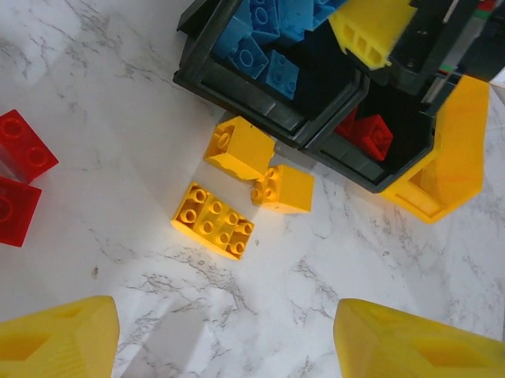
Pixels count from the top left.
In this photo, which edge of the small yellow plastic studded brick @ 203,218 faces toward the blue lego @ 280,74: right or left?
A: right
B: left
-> A
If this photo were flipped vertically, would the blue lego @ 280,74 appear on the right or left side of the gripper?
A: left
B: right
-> B
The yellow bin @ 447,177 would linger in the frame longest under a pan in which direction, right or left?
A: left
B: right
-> B
